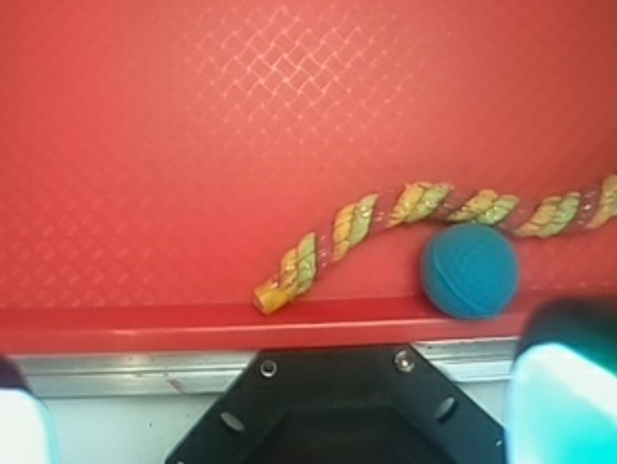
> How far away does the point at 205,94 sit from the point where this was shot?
Roughly 30.7 cm.
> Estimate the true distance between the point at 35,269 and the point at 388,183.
Roughly 17.7 cm.
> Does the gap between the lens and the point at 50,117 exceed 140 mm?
Yes.
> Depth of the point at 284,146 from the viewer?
Roughly 30.8 cm.
